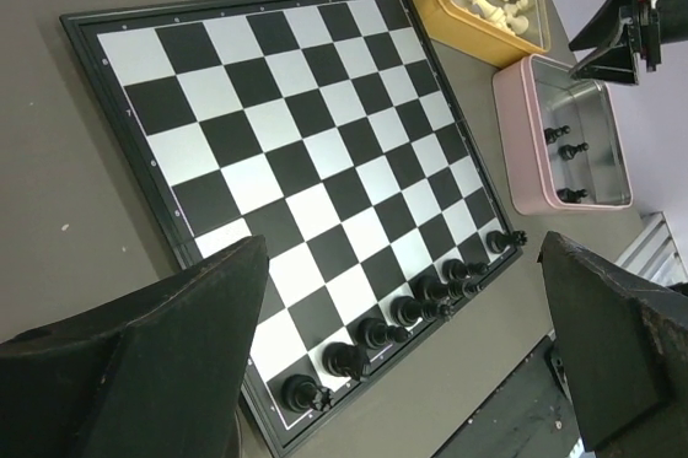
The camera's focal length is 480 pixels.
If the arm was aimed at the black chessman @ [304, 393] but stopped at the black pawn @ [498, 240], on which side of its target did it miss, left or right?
Right.
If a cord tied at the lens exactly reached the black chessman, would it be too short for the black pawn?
Yes.
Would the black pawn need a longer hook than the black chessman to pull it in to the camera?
Yes.
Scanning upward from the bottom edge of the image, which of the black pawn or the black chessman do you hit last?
The black pawn.
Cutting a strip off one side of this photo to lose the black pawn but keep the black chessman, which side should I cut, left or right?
Right.
